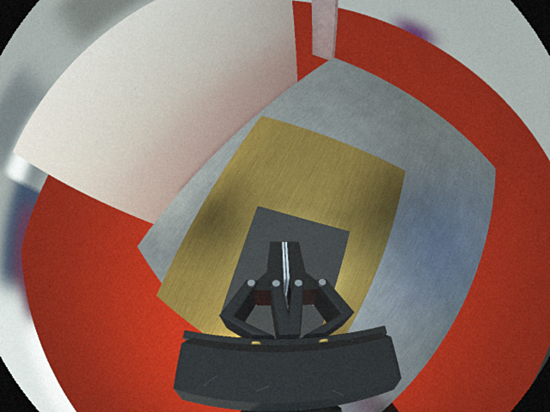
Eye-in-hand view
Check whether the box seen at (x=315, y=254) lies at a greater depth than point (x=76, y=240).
No.
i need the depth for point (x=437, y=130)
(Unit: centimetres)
42.1 centimetres.
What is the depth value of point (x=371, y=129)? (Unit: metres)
0.440 metres.
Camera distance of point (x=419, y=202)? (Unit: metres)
0.365 metres.
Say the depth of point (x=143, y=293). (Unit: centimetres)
109.9 centimetres.
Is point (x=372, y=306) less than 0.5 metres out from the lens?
Yes.
